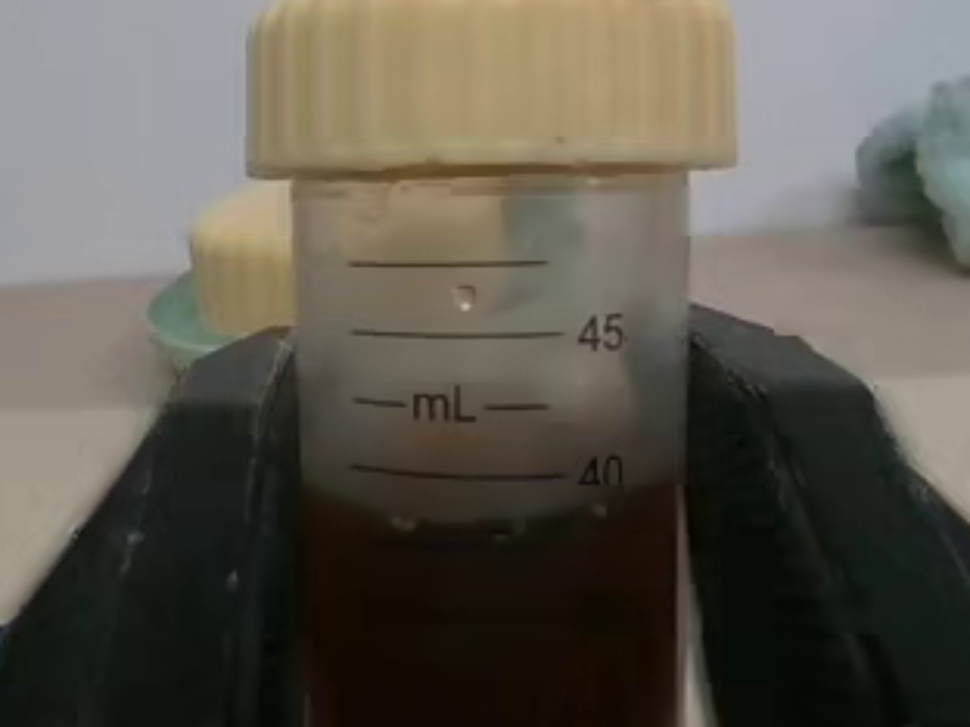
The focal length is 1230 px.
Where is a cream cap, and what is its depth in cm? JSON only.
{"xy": [443, 69], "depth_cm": 7.7}
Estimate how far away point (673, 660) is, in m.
0.088
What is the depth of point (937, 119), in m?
0.463
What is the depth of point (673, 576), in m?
0.088
